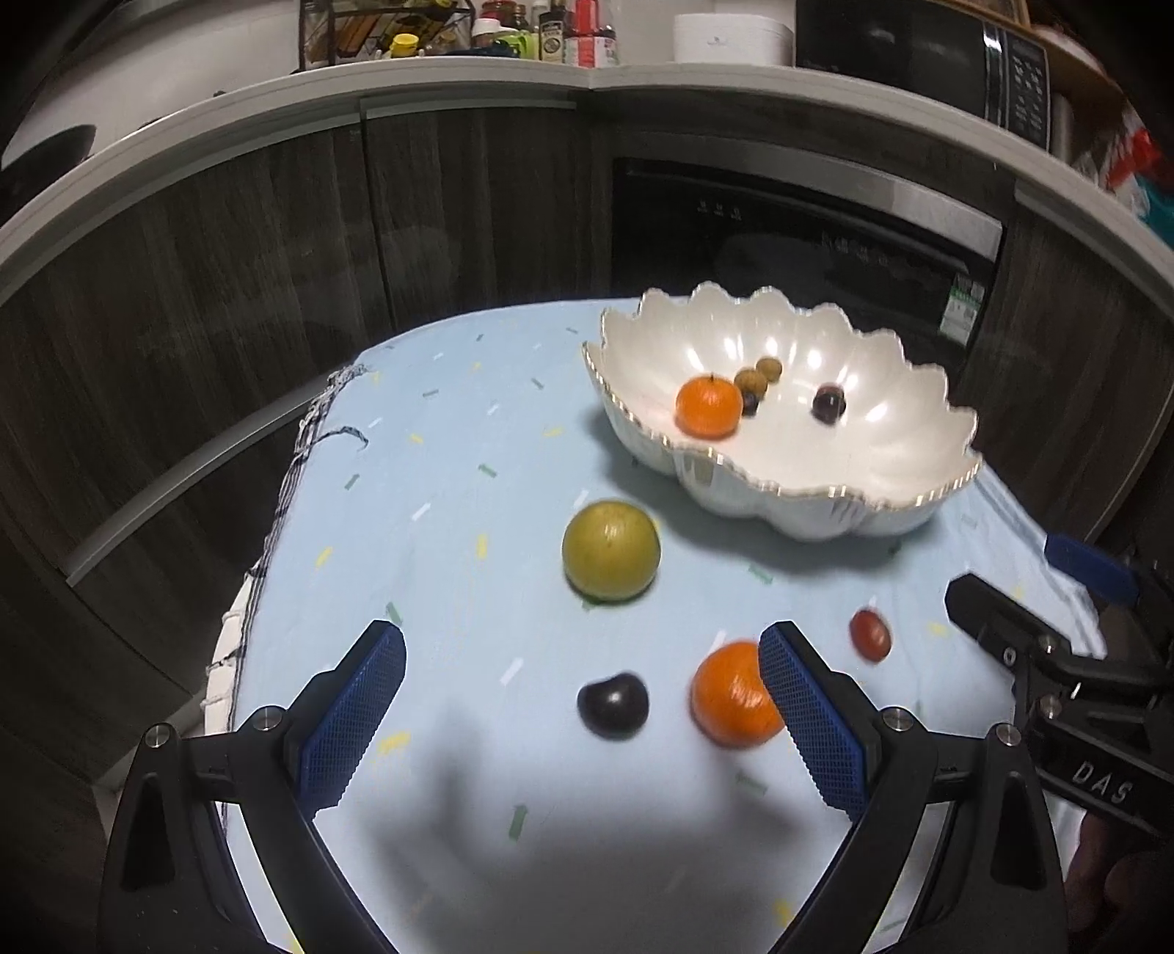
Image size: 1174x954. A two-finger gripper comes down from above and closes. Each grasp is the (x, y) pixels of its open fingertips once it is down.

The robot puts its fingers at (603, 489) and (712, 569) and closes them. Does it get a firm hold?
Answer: No

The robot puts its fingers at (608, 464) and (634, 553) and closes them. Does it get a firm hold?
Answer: No

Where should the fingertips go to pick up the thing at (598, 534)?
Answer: [[555, 522], [672, 611]]

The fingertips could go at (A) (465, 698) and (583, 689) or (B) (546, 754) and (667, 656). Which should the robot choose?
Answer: B

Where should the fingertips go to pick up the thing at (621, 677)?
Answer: [[553, 701], [671, 720]]

